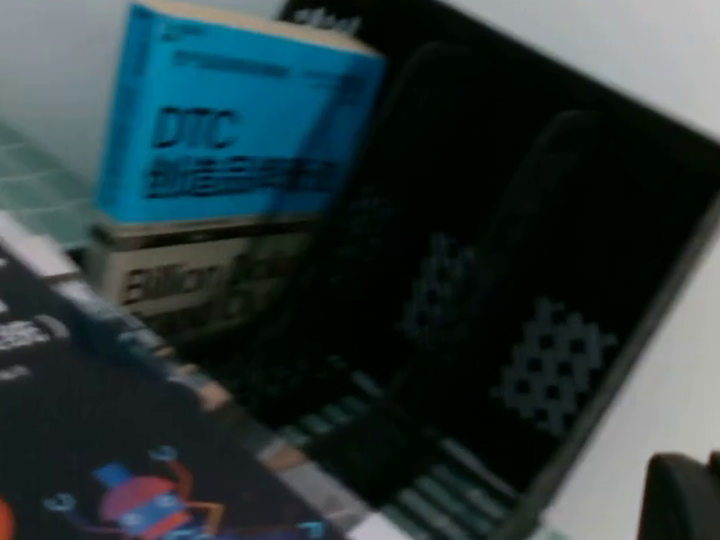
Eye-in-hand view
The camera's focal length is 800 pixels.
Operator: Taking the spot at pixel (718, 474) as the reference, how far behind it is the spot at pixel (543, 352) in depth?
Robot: 43.8 centimeters.
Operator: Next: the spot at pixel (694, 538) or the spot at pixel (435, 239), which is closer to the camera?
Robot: The spot at pixel (694, 538).
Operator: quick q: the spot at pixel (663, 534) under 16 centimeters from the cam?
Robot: Yes.
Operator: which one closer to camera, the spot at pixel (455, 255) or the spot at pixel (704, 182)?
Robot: The spot at pixel (704, 182).
